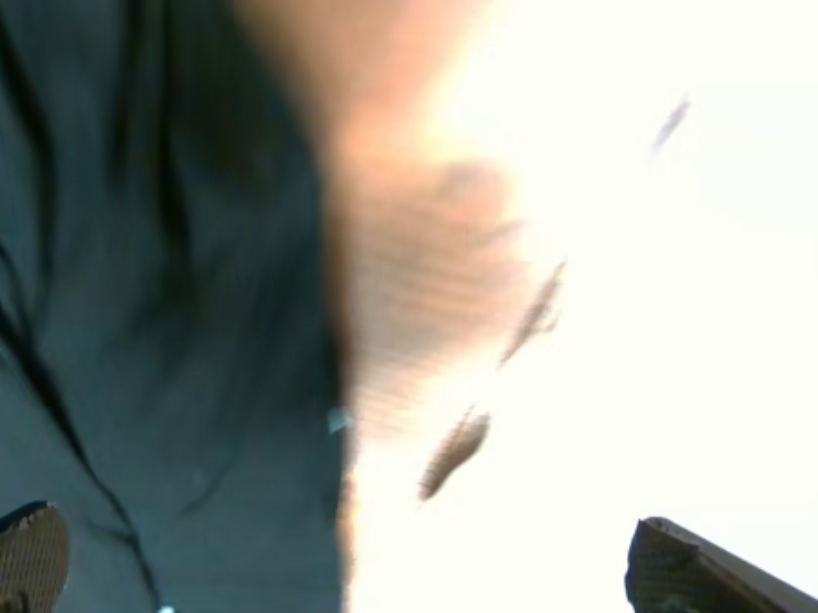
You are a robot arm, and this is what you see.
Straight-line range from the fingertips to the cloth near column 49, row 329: 14.4 cm.
